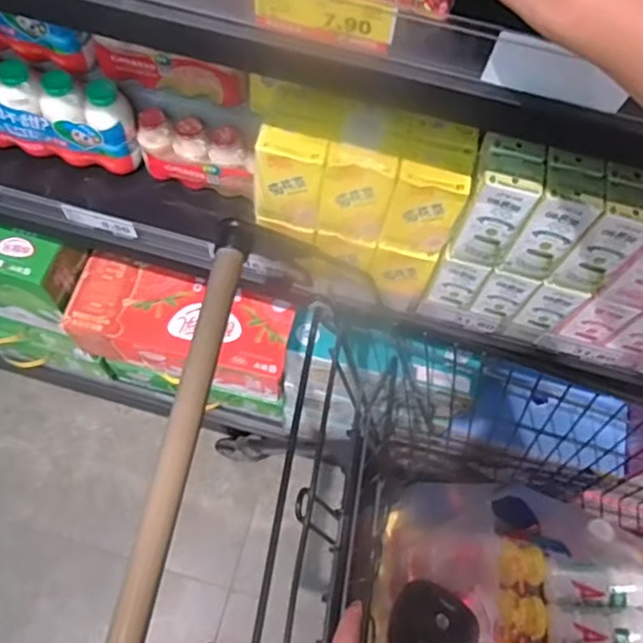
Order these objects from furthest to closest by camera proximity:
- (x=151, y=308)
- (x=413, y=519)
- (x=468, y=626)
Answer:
(x=151, y=308)
(x=413, y=519)
(x=468, y=626)

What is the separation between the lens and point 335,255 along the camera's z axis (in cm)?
66.9

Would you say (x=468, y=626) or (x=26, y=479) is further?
(x=26, y=479)

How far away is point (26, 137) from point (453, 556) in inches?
27.18

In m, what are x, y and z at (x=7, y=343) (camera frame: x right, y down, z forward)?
(-0.599, 0.043, 1.143)

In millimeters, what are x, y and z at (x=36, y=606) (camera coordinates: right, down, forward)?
(-547, 547, 1156)

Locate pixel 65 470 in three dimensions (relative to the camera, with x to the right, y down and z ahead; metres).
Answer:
(-0.552, 0.321, 1.299)

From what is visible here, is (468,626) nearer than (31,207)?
Yes

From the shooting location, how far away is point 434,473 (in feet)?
3.214

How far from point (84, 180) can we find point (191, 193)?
0.137 meters

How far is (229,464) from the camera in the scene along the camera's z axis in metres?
1.303

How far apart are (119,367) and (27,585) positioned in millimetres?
456

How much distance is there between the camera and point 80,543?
1231 mm

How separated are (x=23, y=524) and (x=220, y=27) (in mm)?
1148

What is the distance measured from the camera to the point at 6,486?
4.134 ft

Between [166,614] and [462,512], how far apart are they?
69.4 centimetres

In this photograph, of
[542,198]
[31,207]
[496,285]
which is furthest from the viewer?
[31,207]

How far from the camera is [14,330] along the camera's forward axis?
1.092 meters

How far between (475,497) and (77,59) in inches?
29.02

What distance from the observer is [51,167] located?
769 millimetres

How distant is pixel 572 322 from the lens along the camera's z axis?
66.8 cm

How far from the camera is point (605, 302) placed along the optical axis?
62.1 cm

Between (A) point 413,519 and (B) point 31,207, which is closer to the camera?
(B) point 31,207
